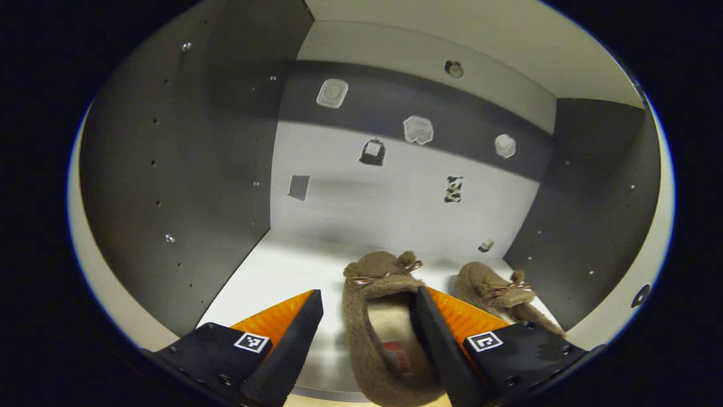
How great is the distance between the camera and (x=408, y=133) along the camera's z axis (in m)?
0.309

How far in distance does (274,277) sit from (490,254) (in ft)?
1.576

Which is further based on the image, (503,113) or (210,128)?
(503,113)

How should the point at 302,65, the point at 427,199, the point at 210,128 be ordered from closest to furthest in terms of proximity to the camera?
the point at 210,128
the point at 302,65
the point at 427,199

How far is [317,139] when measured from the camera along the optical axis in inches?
11.82

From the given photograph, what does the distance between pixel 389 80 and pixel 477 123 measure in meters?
0.179

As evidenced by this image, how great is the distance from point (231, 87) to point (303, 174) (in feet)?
0.683

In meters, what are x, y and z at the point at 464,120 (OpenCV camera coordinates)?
(0.181, -0.165, 0.297)

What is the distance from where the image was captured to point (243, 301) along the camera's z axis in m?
0.179

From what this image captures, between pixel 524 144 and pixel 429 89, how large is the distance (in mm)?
249

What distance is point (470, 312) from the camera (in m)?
0.096

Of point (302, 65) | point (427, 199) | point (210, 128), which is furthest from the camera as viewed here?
point (427, 199)

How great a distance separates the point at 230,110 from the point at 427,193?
1.078 feet

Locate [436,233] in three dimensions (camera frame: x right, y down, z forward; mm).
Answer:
(152, 70, 389)

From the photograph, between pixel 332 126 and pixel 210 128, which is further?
pixel 332 126

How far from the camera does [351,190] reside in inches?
13.51

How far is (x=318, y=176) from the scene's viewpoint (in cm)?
32.9

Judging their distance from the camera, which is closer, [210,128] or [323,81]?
[210,128]

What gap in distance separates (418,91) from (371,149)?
0.137 meters

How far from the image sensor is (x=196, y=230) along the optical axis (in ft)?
0.468

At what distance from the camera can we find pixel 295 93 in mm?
266

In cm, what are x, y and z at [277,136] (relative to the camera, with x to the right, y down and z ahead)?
(-13.6, -12.2, 29.1)

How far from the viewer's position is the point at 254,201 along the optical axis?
275 mm
